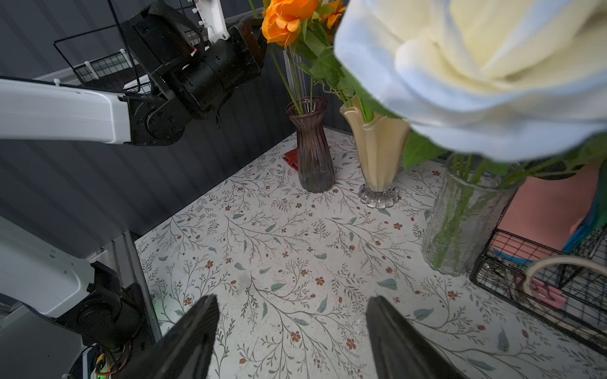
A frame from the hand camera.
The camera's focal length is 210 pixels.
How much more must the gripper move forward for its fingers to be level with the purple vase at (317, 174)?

0.425 metres in the pointing direction.

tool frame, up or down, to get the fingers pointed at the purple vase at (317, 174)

It's down in the gripper's frame.

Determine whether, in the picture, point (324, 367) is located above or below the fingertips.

In the picture, point (324, 367) is below the fingertips.

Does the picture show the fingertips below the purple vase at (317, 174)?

Yes.

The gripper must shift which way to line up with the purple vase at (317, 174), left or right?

right

